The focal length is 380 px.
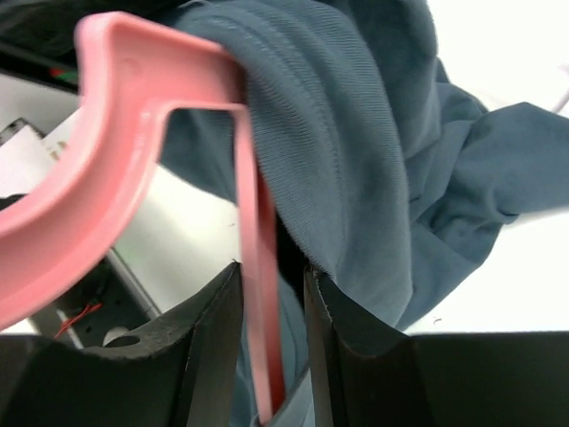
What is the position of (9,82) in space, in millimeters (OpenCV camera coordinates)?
(-398, -189, 547)

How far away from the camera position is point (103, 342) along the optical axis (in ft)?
1.267

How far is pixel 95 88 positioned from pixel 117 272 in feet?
1.276

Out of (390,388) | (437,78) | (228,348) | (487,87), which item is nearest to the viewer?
(390,388)

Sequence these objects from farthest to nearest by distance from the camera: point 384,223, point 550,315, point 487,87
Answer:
point 487,87 > point 550,315 > point 384,223

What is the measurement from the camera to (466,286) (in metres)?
0.329

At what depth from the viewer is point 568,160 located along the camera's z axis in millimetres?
307

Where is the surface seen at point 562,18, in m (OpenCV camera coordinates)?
(0.311, -0.218, 0.422)

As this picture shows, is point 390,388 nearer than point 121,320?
Yes

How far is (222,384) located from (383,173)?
9.2 centimetres

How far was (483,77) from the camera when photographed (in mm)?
415

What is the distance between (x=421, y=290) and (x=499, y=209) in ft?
0.313

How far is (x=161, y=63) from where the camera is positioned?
0.082 meters

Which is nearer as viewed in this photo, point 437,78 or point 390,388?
point 390,388

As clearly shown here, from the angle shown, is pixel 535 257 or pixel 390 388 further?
pixel 535 257

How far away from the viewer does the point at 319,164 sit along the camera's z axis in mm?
119

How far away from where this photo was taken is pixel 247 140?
11.7cm

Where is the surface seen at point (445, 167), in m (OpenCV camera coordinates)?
(0.142, -0.041, 0.331)

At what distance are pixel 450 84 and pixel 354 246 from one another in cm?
28.9

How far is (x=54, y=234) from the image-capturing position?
0.064 meters

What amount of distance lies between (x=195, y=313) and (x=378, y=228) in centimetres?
9.3

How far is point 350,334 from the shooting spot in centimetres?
7.6

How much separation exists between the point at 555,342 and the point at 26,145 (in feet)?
2.172
